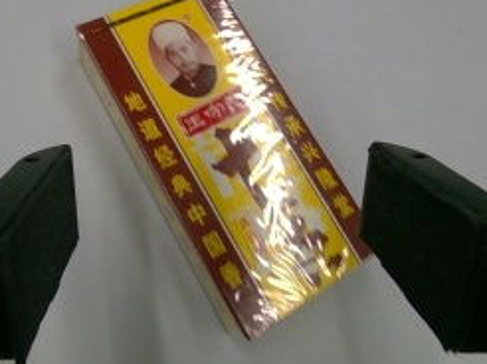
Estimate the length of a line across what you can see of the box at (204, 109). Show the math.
Physical span ≈ 12.0 cm
Edge pixels: (146, 2), (309, 299)
Span in pixels = √((309 - 146)² + (299 - 2)²) = 339 px
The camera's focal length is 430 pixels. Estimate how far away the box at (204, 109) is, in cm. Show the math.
Distance = focal length · physical span / span in pixels = 430 · 12.0 / 339 = 15.2 cm
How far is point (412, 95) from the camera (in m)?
0.204
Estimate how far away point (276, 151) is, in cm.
15.4
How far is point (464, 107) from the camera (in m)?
0.208
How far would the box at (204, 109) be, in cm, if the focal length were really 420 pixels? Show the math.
Distance = focal length · physical span / span in pixels = 420 · 12.0 / 339 = 14.9 cm
